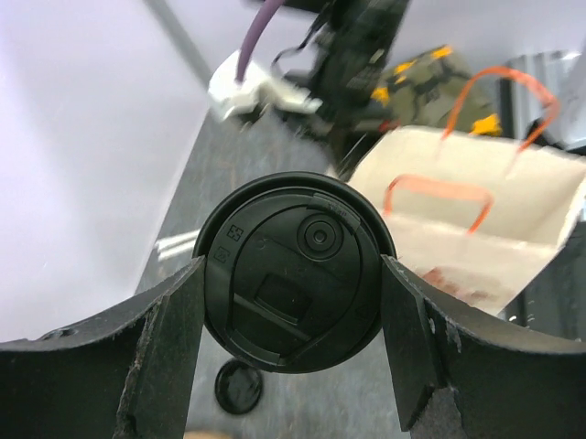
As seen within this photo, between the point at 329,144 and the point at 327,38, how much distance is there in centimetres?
8.6

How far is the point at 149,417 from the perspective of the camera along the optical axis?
8.9cm

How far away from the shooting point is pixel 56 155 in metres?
0.62

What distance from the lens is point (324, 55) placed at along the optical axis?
27.7 cm

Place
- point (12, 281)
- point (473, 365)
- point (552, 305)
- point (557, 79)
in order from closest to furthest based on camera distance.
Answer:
point (473, 365) < point (552, 305) < point (12, 281) < point (557, 79)

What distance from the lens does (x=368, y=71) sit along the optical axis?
275 mm

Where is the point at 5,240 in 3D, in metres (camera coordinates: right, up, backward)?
(-0.461, -0.030, -0.557)

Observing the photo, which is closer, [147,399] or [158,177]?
[147,399]

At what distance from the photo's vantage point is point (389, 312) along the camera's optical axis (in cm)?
13.3

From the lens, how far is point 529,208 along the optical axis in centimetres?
35.8

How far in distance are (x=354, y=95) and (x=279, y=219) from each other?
0.18 metres

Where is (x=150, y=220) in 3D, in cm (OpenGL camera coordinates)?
(-34.2, 0.0, -82.7)

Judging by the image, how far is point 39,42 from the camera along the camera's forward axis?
23.36 inches

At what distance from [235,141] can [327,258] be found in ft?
2.60

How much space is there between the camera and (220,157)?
2.881ft

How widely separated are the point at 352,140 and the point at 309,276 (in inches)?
8.73

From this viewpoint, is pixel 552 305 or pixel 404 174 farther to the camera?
pixel 552 305

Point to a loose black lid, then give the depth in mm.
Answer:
(238, 386), 604 mm
